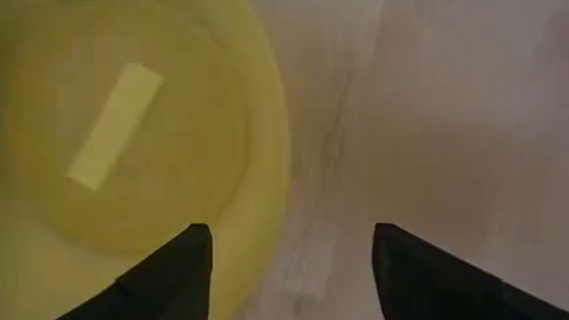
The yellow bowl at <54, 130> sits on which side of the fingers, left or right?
left
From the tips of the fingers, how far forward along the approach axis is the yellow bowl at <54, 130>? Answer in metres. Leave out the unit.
0.041
